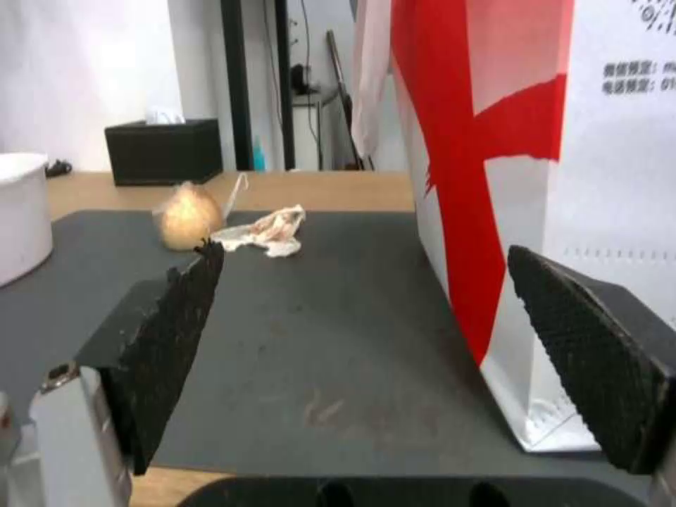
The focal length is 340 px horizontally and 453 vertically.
Question: What is the depth value of the spot at (x=228, y=450)?
(A) 228 mm (B) 148 mm
Answer: (A) 228 mm

Question: Taking depth into account, what's the distance between the spot at (x=67, y=184) and the spot at (x=634, y=455)?
(A) 1002 mm (B) 628 mm
Answer: (A) 1002 mm

Question: From the camera's point of view, is the spot at (x=635, y=324) or the spot at (x=485, y=409) farther away?
(A) the spot at (x=635, y=324) (B) the spot at (x=485, y=409)
Answer: (B) the spot at (x=485, y=409)

